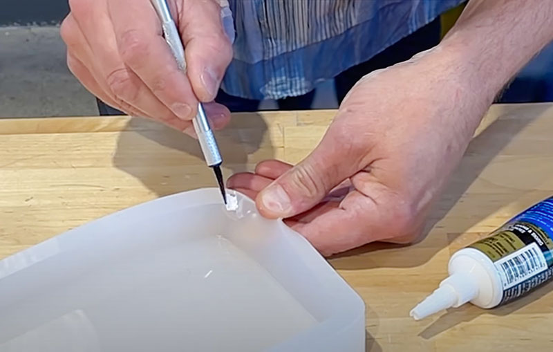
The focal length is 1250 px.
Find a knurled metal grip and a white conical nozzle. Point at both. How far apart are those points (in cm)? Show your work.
Knurled metal grip: at (207, 144), depth ≈ 67.5 cm
White conical nozzle: at (447, 296), depth ≈ 63.7 cm
Difference across the image ≈ 14.6 cm
Depth difference = 67.5 - 63.7 = 3.8 cm
Total distance = √(difference across the image² + depth difference²) = √(14.6² + 3.8²) = 15.1 cm
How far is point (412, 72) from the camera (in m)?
0.684
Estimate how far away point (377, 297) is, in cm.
66.3
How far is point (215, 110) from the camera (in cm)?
71.6
